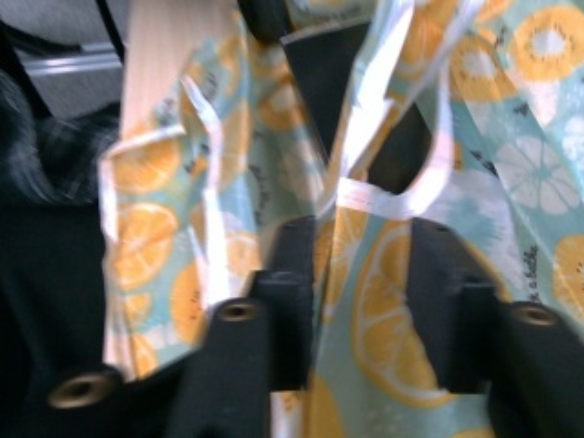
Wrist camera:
Tell me the distance from the viewpoint to the surface at (72, 289). Use meters. Digits only.
Answer: 0.272
For this image, determine the depth of the surface at (70, 134). Use meters. Digits only.
Answer: 0.308
Judging by depth only, is the surface at (134, 99) nearer to the viewer than the surface at (535, 274)? Yes or no?
Answer: no
Tell me the distance from the camera to the surface at (577, 90). Use meters. Digits only.
Answer: 0.221
Guess how far the surface at (73, 104) is from the lens. Use meters. Digits only.
Answer: 1.175
is the surface at (537, 214) closer than 0.08 metres to the camera
Yes or no?
Answer: no
What distance is there between the surface at (537, 214) and the surface at (535, 274)? Use meters. Digits only.
Answer: 0.032
